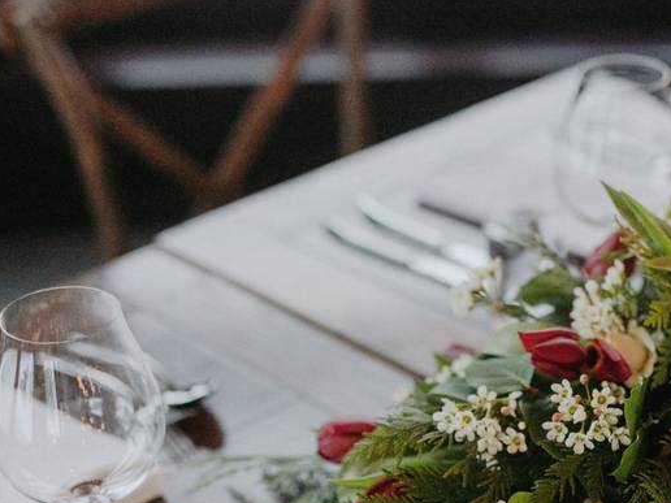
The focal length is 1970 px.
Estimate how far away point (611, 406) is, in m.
1.064
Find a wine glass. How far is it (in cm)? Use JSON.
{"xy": [79, 450], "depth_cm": 105.9}
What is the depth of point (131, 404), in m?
1.073
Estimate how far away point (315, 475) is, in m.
1.237
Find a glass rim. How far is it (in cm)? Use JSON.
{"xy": [57, 290], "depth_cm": 110.2}
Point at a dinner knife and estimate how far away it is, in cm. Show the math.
Location: (397, 254)
Endpoints: (325, 225), (466, 281)
Apparent size = √((466 - 325)² + (281 - 225)²) = 152 px
Real size ≈ 11.8 cm
Depth = focal length × real size / apparent size = 1970 × 11.8 / 152 = 152.9 cm
